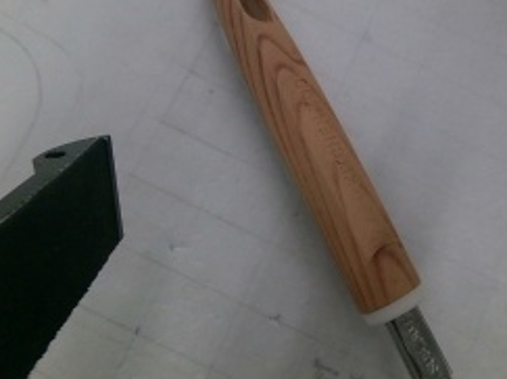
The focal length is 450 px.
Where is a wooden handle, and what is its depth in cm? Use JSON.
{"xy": [314, 140], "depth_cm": 12.9}
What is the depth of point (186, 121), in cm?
14.5
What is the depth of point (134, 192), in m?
0.137
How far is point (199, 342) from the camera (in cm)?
12.9
